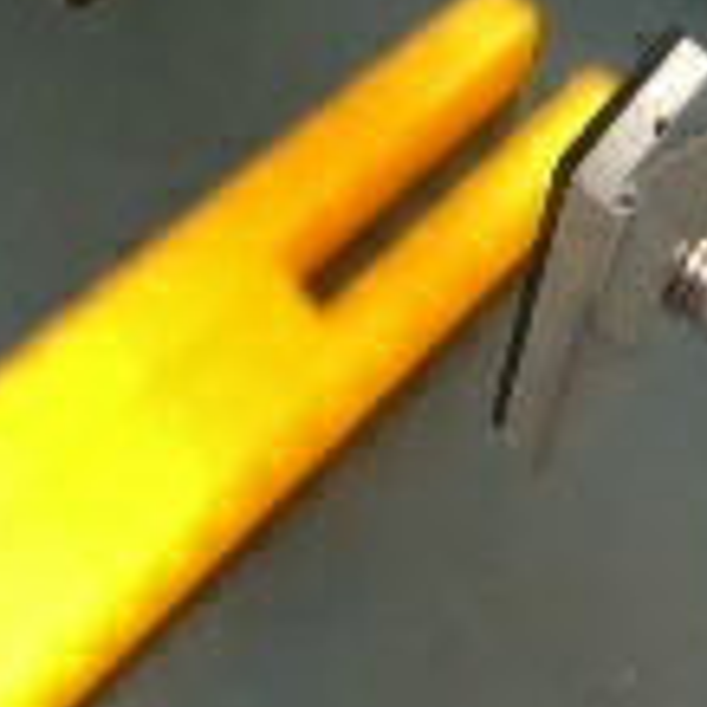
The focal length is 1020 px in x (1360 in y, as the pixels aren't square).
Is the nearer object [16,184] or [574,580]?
[574,580]

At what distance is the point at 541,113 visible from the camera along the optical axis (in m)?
0.22

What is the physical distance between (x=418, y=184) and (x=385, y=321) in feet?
0.13

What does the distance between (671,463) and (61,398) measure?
0.11 meters

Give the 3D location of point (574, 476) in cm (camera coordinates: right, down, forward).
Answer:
(3.8, 1.6, 18.0)

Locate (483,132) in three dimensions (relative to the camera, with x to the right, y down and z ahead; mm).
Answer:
(27, -35, 215)

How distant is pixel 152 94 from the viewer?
0.21 metres

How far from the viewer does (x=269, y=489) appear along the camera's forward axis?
0.522 feet

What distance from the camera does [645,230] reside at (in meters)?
0.11

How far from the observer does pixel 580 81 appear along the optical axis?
8.13 inches

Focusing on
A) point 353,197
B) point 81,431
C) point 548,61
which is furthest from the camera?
point 548,61

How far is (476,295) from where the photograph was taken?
0.18m

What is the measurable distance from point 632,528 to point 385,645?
0.05 m

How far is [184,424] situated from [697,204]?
8.1cm

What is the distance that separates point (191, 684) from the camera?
15.4 cm

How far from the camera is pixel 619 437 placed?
0.608 feet

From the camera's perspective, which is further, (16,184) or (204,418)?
(16,184)

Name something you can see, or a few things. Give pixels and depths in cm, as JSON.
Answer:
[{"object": "bar", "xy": [197, 392], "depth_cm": 16.0}]
